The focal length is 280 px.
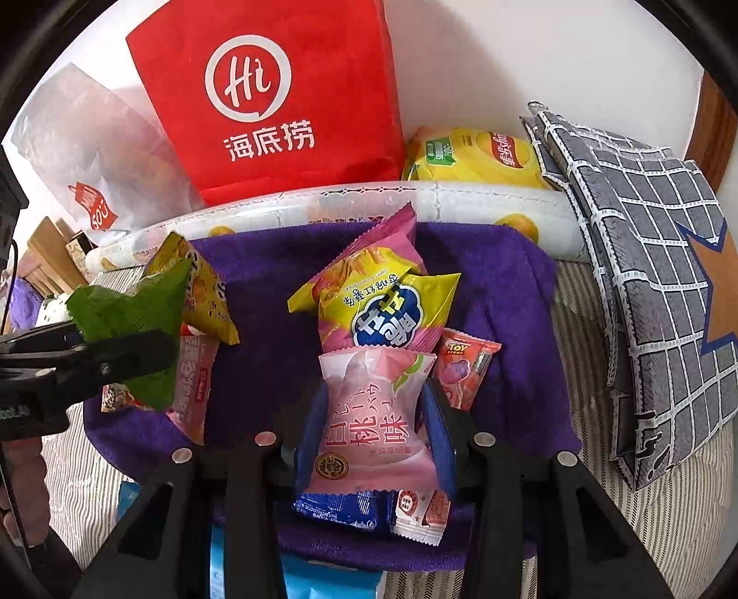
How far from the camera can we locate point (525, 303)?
0.154 m

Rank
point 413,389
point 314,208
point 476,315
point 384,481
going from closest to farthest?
point 384,481, point 413,389, point 476,315, point 314,208

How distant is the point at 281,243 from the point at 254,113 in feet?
0.396

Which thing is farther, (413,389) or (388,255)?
(388,255)

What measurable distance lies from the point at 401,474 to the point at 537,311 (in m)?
0.119

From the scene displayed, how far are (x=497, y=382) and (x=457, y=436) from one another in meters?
0.083

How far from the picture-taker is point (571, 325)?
0.582 ft

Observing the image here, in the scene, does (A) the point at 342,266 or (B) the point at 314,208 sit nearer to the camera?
(A) the point at 342,266

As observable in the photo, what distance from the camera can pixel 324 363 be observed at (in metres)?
0.122

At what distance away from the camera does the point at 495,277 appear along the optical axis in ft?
0.572

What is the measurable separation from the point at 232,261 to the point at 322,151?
0.123m

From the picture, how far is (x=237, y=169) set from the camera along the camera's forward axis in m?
0.233

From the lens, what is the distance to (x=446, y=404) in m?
0.096

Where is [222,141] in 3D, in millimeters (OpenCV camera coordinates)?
(-144, -163, 205)

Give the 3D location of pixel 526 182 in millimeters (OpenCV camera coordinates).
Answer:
(142, -123, 220)

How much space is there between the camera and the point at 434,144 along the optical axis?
23.8 cm

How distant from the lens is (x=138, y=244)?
24.1cm
